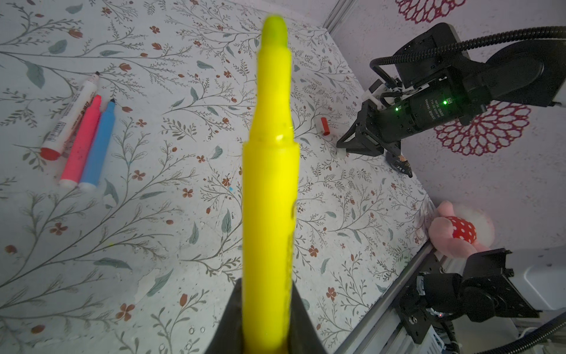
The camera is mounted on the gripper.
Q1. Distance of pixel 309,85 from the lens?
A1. about 521 mm

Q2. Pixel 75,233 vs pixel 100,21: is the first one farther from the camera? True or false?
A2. false

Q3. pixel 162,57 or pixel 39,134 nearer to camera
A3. pixel 39,134

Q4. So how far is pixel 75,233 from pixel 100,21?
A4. about 314 mm

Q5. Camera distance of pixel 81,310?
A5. about 186 mm

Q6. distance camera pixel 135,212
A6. about 236 mm

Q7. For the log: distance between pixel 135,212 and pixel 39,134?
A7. about 134 mm

